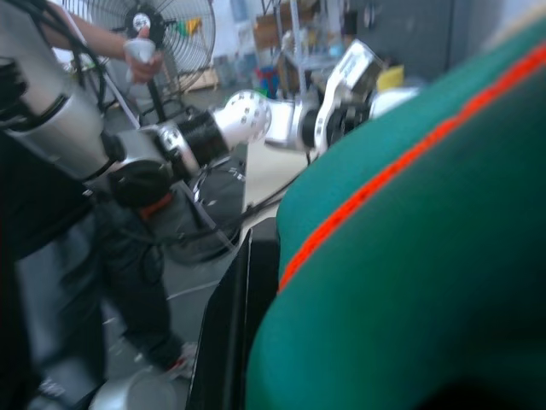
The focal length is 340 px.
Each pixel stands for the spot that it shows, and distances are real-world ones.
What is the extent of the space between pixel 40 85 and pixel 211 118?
168 mm

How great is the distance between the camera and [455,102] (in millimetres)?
50

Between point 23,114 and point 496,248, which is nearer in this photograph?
point 496,248

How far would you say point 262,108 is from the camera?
38.4 cm

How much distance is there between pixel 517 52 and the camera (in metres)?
0.045

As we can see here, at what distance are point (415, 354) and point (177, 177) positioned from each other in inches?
13.90

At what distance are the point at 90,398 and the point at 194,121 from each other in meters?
0.312

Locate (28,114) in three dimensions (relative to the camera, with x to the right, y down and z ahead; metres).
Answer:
(-0.182, -0.068, 0.251)

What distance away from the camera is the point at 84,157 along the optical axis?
0.298 meters

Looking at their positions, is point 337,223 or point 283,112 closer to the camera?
point 337,223

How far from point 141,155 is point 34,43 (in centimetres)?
12.2

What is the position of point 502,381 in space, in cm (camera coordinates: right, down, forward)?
(3.6, 2.7, 5.1)

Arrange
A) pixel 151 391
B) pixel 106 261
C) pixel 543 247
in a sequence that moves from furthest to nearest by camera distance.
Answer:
pixel 106 261
pixel 151 391
pixel 543 247

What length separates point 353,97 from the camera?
1.138 ft

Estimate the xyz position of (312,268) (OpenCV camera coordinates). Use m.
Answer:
(0.007, 0.011, 0.056)

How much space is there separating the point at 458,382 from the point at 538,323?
1.5cm

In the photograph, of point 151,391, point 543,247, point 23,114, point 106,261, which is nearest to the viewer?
point 543,247

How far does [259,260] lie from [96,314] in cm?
70.8

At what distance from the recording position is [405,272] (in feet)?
0.154

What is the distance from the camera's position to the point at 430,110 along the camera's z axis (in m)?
0.053

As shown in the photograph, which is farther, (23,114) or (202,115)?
(202,115)

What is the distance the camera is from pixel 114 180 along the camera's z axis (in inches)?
12.76

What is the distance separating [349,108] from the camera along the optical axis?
34.2cm
